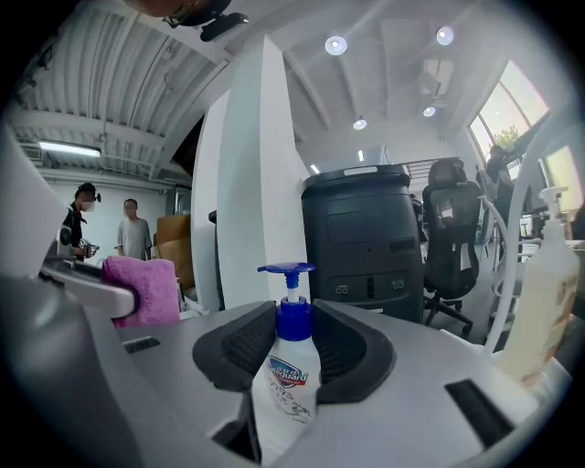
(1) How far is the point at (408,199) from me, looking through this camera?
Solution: Approximately 492 millimeters.
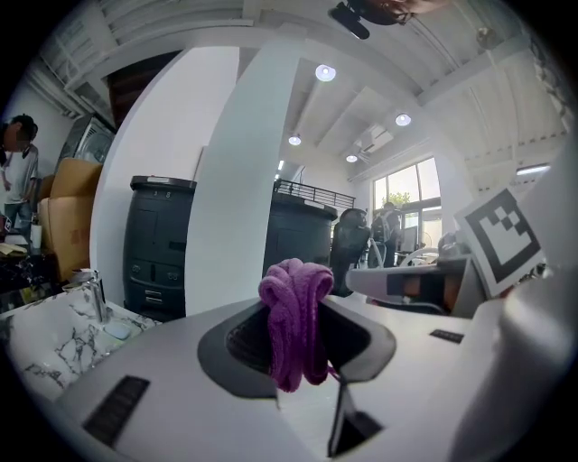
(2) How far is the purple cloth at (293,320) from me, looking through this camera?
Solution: Approximately 80 millimeters.
